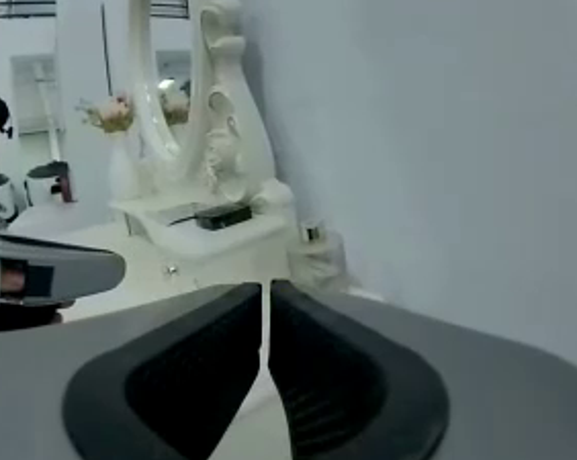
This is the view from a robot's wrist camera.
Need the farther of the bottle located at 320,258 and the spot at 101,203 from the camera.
The spot at 101,203.
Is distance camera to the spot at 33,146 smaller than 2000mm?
Nope.
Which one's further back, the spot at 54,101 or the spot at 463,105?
The spot at 54,101.
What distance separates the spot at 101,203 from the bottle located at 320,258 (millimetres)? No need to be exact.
1401mm.
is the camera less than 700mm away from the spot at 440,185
Yep.
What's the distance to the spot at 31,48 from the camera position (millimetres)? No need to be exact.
2245mm.
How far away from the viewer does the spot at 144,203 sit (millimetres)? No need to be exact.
757mm.
